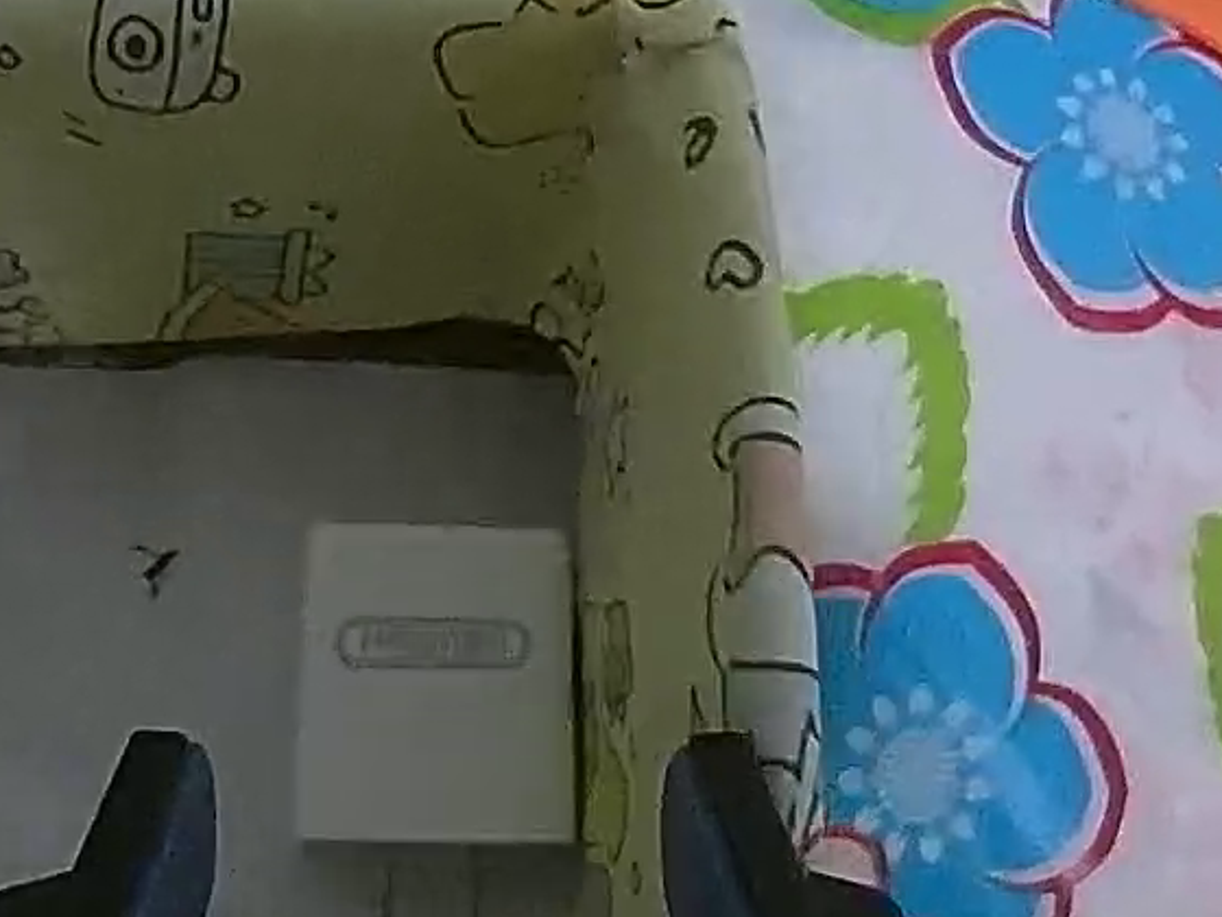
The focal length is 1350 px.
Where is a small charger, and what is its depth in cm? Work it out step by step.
Pixel: (439, 688)
Endpoints: (434, 846), (438, 525)
Span in pixels = sqrt((438 - 434)**2 + (846 - 525)**2) = 321 px
True span ~ 4.5 cm
Depth = focal length * true span / span in pixels = 1350 * 4.5 / 321 = 18.9 cm
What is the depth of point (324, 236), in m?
0.184
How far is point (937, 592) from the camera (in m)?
0.221
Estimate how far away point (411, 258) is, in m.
0.191
